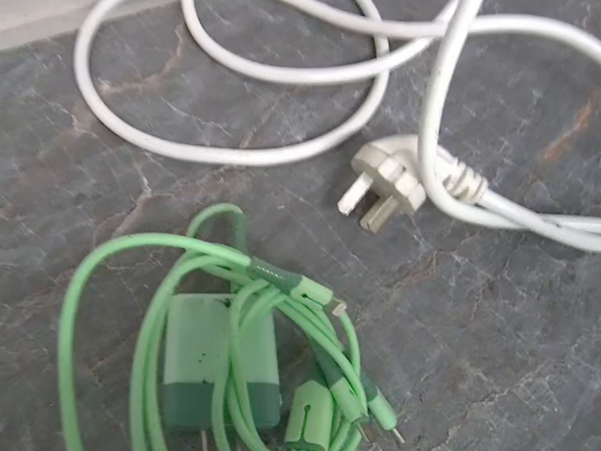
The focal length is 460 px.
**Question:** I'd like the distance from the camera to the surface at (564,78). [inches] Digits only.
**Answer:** 12

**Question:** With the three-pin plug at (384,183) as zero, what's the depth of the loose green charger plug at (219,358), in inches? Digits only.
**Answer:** -2

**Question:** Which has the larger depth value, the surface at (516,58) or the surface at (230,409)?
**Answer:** surface at (516,58)

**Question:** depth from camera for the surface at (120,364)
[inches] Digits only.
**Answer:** 7

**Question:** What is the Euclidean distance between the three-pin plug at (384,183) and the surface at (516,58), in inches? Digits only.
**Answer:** 5

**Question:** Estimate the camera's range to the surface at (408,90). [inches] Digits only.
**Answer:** 11

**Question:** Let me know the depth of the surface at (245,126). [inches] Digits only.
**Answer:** 9

